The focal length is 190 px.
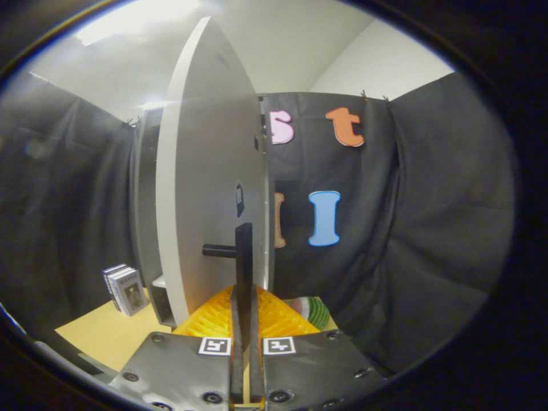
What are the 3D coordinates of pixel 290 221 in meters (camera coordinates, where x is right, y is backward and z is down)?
(0.076, -0.861, 0.085)

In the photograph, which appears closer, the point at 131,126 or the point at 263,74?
the point at 131,126

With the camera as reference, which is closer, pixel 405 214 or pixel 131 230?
pixel 405 214

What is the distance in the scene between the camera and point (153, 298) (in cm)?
42.5

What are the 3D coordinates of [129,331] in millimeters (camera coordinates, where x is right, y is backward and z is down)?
(-568, -412, 606)

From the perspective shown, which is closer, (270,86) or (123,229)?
(123,229)

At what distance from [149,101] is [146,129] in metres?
1.802

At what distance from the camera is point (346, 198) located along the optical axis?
821 millimetres

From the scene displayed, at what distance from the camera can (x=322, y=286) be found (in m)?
0.879

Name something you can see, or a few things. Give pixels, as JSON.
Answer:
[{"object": "white cabinet door", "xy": [210, 165]}, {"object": "tan tabletop", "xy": [105, 337]}]

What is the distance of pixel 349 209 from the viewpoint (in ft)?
2.705

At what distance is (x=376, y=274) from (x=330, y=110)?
98.1 cm

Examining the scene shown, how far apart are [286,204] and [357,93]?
0.964 m

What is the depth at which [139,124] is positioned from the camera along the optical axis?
3.021 ft

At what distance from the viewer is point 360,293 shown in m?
0.863

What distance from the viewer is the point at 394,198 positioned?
30.11 inches

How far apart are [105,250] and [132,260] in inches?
9.98

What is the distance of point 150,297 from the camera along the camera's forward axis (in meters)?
0.422
